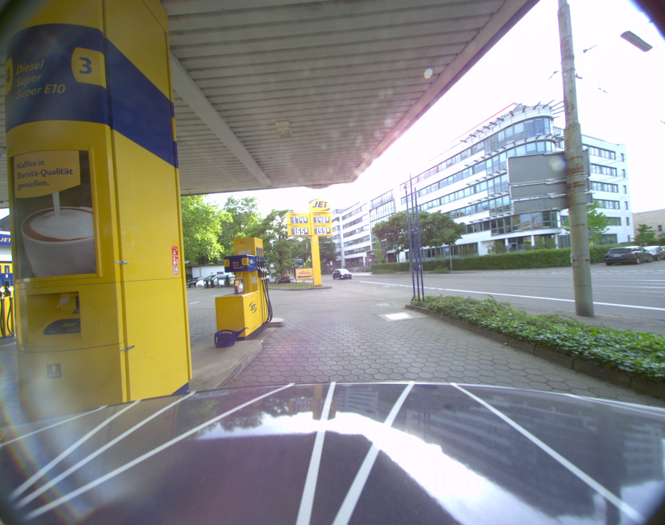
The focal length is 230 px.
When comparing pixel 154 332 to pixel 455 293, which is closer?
pixel 154 332

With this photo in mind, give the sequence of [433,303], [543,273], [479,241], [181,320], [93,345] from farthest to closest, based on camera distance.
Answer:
[479,241], [543,273], [433,303], [181,320], [93,345]

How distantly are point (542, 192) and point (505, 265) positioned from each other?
24.3 m

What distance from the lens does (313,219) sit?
20839 mm

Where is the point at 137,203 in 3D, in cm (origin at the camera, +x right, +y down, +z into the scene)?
(-189, -59, 225)

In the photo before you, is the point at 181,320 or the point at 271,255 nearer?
the point at 181,320

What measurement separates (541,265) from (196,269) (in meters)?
43.7

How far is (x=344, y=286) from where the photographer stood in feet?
71.0

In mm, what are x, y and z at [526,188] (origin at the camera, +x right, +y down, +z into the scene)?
(5161, -2061, 6256)

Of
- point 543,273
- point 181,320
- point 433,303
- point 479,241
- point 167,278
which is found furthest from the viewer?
point 479,241

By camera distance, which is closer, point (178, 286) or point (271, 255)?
point (178, 286)

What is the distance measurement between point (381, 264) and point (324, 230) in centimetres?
2951

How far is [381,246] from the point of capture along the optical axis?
6128 cm

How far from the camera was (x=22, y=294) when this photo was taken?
175 centimetres

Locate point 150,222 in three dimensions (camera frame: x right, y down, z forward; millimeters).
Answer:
(-1880, -438, 2402)

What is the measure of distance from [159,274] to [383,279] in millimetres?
26511

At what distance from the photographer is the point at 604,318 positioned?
20.7 ft

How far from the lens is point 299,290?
1890 cm

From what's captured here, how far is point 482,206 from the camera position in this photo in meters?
36.4

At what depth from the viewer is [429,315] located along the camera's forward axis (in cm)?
691

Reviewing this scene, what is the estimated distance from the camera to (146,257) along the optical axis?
7.54ft

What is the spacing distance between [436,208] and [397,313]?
42100 mm

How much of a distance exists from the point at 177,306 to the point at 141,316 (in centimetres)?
48
